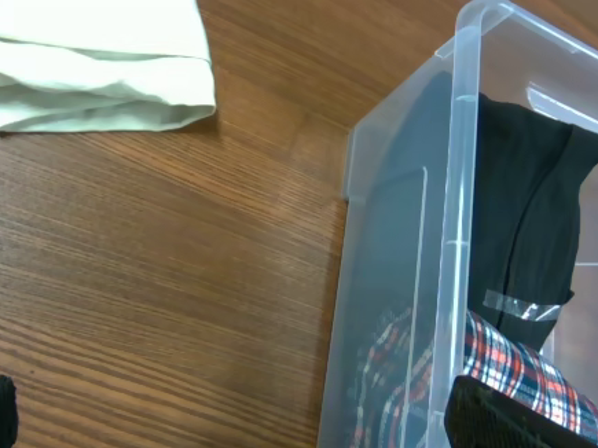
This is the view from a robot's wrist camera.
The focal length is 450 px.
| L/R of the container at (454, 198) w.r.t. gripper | right |
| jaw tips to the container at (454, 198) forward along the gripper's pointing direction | 13.5 centimetres |
